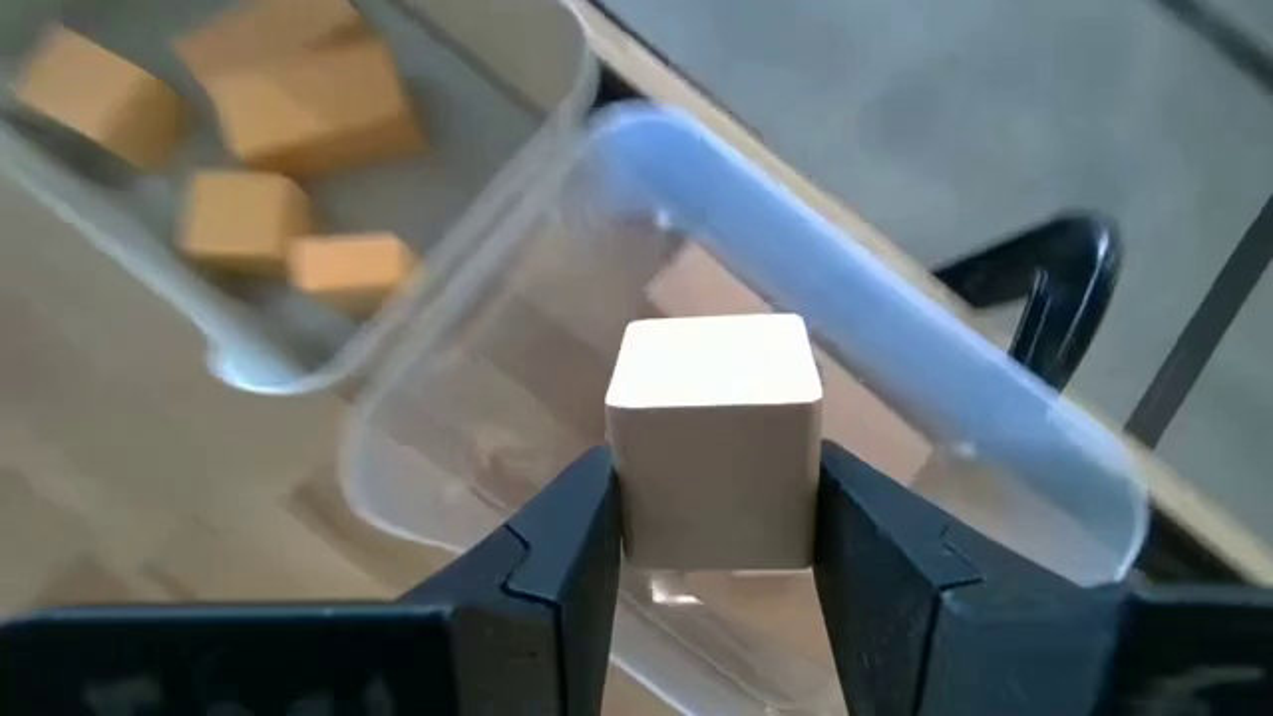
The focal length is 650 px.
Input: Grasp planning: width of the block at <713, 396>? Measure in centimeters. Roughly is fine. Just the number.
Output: 3
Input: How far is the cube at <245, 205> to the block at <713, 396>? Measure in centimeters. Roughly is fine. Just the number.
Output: 20
